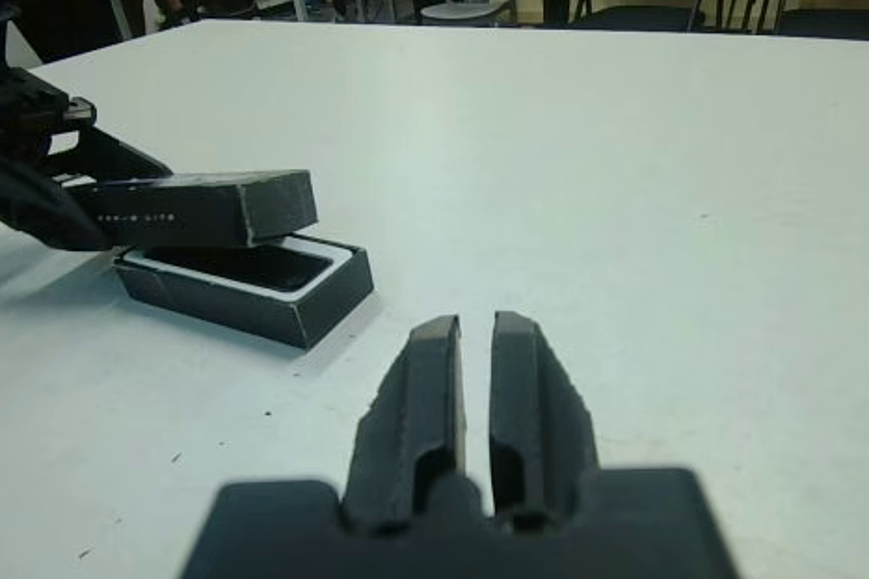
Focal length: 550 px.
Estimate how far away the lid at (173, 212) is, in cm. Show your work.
Real size ≈ 10.1 cm
Edge pixels: (91, 215), (316, 207)
Size in the image = √((316 - 91)² + (215 - 207)²) = 225 px
Distance = focal length · real size / size in the image = 550 · 10.1 / 225 = 24.7 cm
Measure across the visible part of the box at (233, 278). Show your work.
Real size ≈ 11.2 cm
Edge pixels: (117, 255), (359, 303)
Size in the image = √((359 - 117)² + (303 - 255)²) = 247 px
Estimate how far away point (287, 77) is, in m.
0.570
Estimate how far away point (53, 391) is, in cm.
21.9
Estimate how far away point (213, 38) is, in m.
0.756
